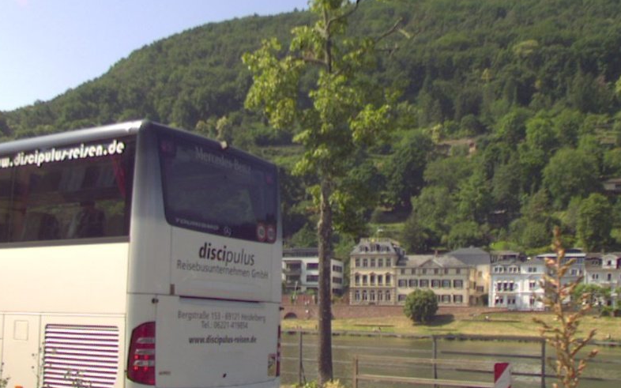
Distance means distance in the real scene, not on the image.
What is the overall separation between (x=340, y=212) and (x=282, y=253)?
4573mm

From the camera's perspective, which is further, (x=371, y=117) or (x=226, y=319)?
(x=371, y=117)

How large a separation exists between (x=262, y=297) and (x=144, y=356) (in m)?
1.72

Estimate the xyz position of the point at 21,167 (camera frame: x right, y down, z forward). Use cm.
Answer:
(-319, -28, 857)

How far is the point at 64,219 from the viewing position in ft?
27.6

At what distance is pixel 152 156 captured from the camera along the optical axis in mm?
7546

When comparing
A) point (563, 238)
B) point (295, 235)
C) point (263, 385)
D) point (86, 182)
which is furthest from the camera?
point (86, 182)

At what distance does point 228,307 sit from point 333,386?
5.21 metres

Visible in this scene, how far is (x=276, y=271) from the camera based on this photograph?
876cm

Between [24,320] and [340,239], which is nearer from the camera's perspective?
[24,320]

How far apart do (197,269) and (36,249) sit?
6.04 ft

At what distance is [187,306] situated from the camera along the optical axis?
7.42m

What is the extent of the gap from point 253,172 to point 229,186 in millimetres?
585

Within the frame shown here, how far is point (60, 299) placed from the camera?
7.80 meters

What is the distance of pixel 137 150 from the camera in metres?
7.69

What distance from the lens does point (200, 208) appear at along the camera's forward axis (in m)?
7.74

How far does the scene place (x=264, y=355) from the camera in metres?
8.46

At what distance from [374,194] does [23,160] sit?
6.53 m

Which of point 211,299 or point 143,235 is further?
point 211,299

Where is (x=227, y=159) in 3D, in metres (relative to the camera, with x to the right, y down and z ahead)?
(-0.88, -0.36, 8.34)

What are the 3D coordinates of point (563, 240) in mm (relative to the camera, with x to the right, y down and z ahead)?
(989, 181, 3171)

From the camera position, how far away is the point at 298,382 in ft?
30.3

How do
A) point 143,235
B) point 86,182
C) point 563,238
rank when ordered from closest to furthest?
point 563,238
point 143,235
point 86,182
